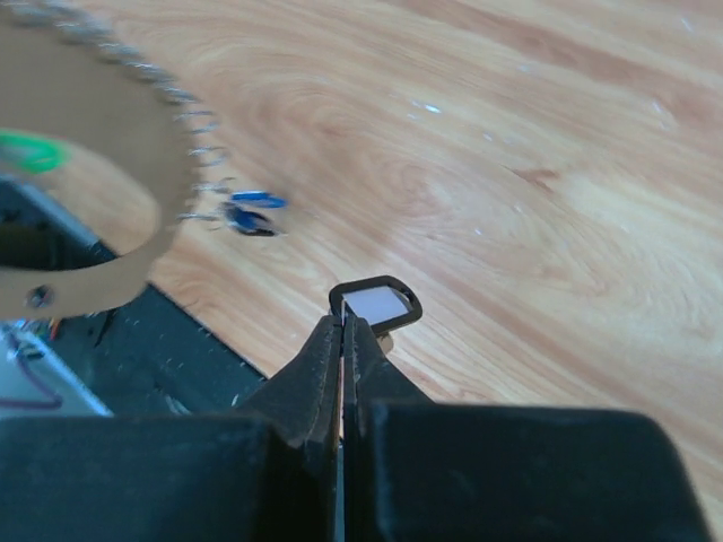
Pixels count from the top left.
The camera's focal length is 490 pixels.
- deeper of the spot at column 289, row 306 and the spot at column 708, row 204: The spot at column 289, row 306.
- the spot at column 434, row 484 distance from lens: 31 mm.
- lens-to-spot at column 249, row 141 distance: 345 mm.
